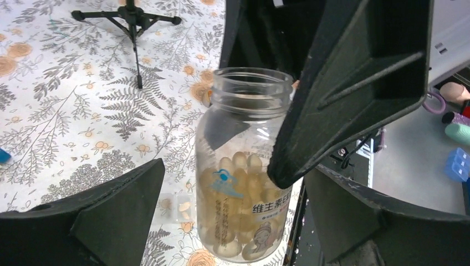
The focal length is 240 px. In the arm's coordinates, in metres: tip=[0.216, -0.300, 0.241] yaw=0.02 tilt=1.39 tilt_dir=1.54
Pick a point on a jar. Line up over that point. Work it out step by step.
Jar: at (242, 203)
Where the gripper would land: (232, 165)
Error right in the image: about -0.007 m, ignoring height (the point only appears right of the landing spot because of the viewpoint)
Error up in the image: about -0.034 m
Image right, in the arm's axes = (cos(yaw), sin(yaw)) = (cos(0.02), sin(0.02)) = (1.000, 0.020)
Image up, in the arm's axes = (-sin(yaw), cos(yaw)) = (-0.020, 1.000)
Move = error right * image right + error up * image up = -0.007 * (1.000, 0.020) + (-0.034) * (-0.020, 1.000) = (-0.006, -0.034) m
Goal = tip + move = (0.216, -0.300) + (-0.006, -0.034) = (0.210, -0.334) m
Distance to move = sqrt((-0.006)^2 + (-0.034)^2) = 0.035 m
Lined up already (within 0.02 m)? 0.035 >= 0.02, so no
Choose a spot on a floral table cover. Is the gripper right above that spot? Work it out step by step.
Floral table cover: at (88, 127)
Where the gripper would land: (232, 165)
Error right in the image: about -0.165 m
Error up in the image: about 0.130 m
Image right, in the arm's axes = (cos(yaw), sin(yaw)) = (cos(0.02), sin(0.02)) = (1.000, 0.020)
Image up, in the arm's axes = (-sin(yaw), cos(yaw)) = (-0.020, 1.000)
Move = error right * image right + error up * image up = -0.165 * (1.000, 0.020) + 0.130 * (-0.020, 1.000) = (-0.168, 0.127) m
Goal = tip + move = (0.216, -0.300) + (-0.168, 0.127) = (0.048, -0.173) m
Distance to move = sqrt((-0.168)^2 + 0.127^2) = 0.211 m
Lined up (within 0.02 m)? 0.211 >= 0.02, so no
